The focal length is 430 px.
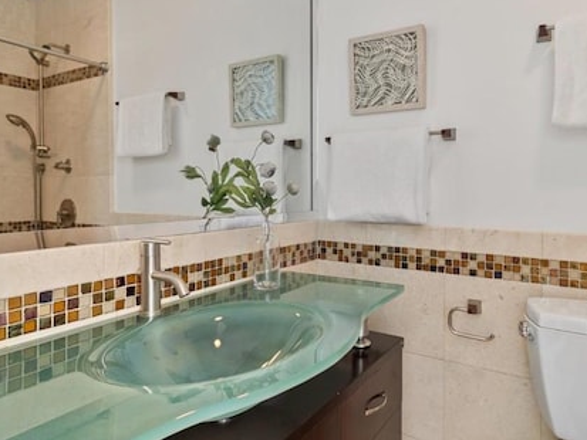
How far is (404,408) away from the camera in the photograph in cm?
160

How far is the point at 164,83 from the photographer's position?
56.5 inches

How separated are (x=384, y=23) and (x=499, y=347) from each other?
47.8 inches

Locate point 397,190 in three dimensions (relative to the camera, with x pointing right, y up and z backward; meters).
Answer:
(0.37, 0.10, -1.48)

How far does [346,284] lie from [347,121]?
667mm

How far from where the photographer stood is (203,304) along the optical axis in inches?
47.3

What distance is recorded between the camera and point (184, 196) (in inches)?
56.4

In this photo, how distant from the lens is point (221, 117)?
1.58m

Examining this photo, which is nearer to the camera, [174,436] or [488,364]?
[174,436]

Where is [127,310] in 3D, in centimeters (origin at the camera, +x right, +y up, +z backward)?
(-41, -22, -112)

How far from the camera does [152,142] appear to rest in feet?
4.58

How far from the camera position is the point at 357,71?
162 cm

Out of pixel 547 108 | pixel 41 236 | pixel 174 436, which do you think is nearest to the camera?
pixel 174 436

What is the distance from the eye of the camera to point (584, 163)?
3.97 ft

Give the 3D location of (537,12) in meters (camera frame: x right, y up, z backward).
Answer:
(0.76, 0.65, -1.25)

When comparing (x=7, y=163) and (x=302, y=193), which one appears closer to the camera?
(x=7, y=163)

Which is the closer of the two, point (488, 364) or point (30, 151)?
point (30, 151)

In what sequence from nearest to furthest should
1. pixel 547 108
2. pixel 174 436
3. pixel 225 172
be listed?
pixel 174 436, pixel 547 108, pixel 225 172

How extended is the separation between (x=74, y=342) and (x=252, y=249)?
65cm

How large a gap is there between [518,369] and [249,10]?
1603 mm

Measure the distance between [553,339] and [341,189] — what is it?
83 cm

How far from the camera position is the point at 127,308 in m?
1.12

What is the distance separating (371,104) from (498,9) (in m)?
0.52
